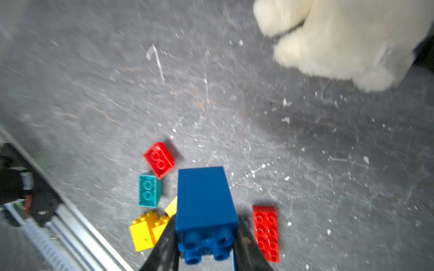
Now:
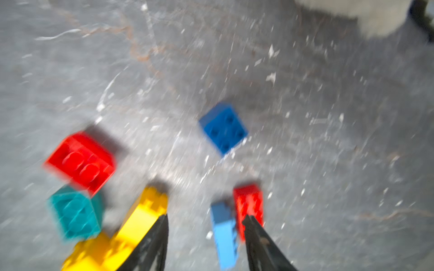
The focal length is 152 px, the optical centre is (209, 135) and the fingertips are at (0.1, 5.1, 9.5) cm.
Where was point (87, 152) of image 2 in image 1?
[162, 153]
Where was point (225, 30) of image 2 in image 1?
[250, 90]
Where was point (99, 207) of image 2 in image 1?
[159, 191]
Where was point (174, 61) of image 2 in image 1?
[217, 107]
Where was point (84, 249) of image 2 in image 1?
[144, 217]
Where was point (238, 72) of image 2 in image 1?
[259, 115]
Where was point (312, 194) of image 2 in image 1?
[342, 240]
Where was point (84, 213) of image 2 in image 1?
[150, 191]
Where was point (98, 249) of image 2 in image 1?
[151, 220]
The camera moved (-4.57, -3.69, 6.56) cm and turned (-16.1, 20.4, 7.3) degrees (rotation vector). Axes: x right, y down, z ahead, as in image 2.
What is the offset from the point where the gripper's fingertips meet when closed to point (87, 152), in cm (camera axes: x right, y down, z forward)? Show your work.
Same point in image 1: (162, 153)
Lens distortion: small
Corrected for the turn = (162, 153) rotated by (16.1, -20.4, -7.3) degrees = (92, 120)
Shift in y = 120 - 152 = -32 px
Pixels from centre = 120 - 135 = -15 px
Depth = (focal length * move down - pixels from centre * move ahead) / shift = (152 * (-3.69) - (-15) * 6.56) / (-32) = (-560.88 - (-98.4)) / (-32) = -462.48 / (-32) = 14.5 cm
Right of the camera: about -11.6 cm
Down from the camera: about 1.4 cm
From the fingertips = (right, down, depth) - fingertips = (-11.6, 1.4, 14.5) - (0.1, 5.1, 9.5) = (-11.7, -3.7, 5.0) cm
Would closing now pinch that exact spot? no
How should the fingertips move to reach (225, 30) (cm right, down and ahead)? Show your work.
Same point in image 1: (250, 90)
Lens distortion: small
Corrected for the turn = (250, 90) rotated by (16.1, -20.4, -7.3) degrees = (187, 38)
Shift in x = 187 - 225 = -38 px
Pixels from centre = 187 - 209 = -22 px
Depth = (focal length * move right - pixels from centre * move ahead) / shift = (152 * (-4.57) - (-22) * 6.56) / (-38) = (-694.64 - (-144.32)) / (-38) = -550.32 / (-38) = 14.5 cm
Right of the camera: about 1.6 cm
Down from the camera: about -9.4 cm
From the fingertips = (right, down, depth) - fingertips = (1.6, -9.4, 14.5) - (0.1, 5.1, 9.5) = (1.5, -14.5, 5.0) cm
Would closing now pinch that exact spot? no
